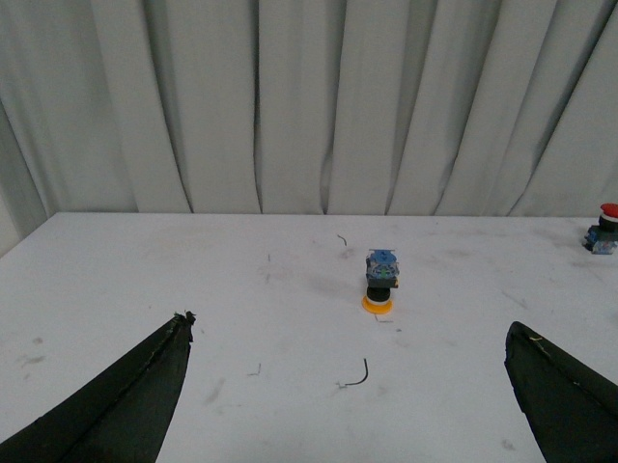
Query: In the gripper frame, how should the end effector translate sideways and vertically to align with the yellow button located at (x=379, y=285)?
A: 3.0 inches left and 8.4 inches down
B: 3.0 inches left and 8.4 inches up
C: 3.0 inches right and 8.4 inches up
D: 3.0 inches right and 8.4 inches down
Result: D
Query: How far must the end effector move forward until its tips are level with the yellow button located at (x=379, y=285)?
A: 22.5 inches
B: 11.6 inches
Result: B
